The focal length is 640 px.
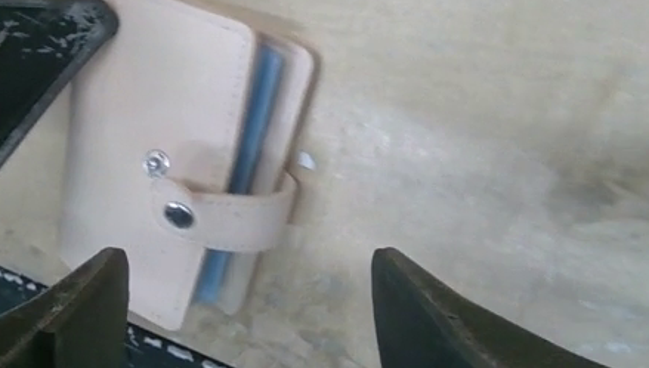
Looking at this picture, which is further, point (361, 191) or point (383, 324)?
point (361, 191)

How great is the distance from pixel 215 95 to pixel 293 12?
0.034 m

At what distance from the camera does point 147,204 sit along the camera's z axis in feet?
0.705

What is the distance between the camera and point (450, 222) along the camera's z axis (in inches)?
7.55

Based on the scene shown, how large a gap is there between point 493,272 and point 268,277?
0.264ft

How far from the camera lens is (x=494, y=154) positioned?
7.05 inches

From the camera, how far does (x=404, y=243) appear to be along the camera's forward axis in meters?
0.201

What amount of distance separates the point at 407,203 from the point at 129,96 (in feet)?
0.319

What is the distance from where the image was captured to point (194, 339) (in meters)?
0.262

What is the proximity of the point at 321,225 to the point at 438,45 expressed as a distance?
7.0 cm

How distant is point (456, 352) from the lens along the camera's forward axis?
9.2 centimetres

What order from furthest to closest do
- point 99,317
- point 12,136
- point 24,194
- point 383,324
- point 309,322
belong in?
1. point 24,194
2. point 309,322
3. point 12,136
4. point 383,324
5. point 99,317

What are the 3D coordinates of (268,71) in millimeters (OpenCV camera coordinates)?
(-17, -34, 195)

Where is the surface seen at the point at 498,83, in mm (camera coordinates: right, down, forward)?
(44, -26, 172)

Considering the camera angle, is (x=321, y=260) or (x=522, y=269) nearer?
(x=522, y=269)

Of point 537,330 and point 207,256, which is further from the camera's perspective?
point 207,256

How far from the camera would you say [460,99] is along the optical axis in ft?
0.584

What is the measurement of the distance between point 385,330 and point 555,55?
0.261 feet

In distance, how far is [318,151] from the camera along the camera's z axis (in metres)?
0.203

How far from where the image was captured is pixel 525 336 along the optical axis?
96 mm

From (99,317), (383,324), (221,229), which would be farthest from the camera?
(221,229)

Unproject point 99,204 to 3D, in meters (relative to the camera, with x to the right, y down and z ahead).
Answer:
(-0.082, 0.008, 0.227)

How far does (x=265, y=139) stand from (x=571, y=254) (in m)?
0.095
